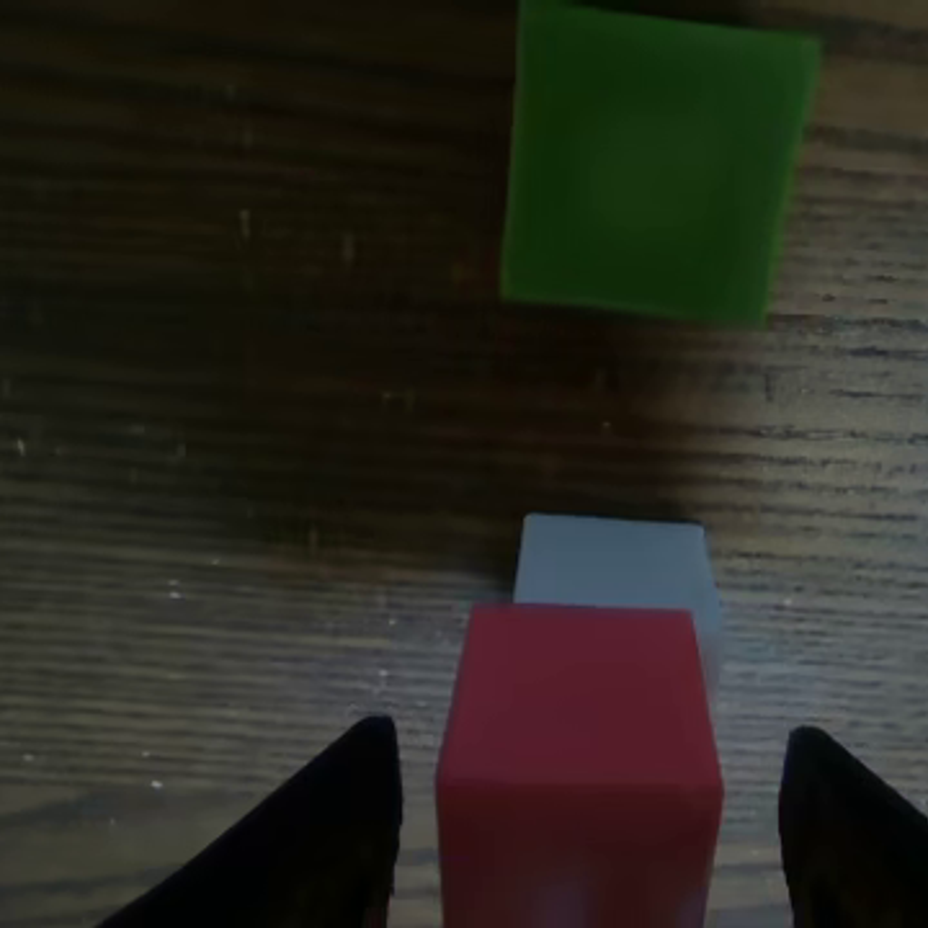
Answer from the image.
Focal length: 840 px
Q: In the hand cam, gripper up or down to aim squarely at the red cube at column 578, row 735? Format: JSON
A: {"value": "up"}
